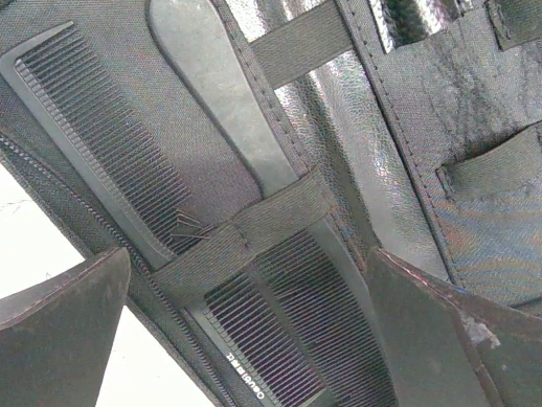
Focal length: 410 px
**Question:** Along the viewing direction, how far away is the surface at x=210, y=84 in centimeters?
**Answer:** 13.7

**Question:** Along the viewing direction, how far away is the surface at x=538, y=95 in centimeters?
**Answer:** 15.2

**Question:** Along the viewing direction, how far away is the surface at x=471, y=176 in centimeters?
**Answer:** 16.2

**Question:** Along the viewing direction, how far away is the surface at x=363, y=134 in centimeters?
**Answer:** 15.8

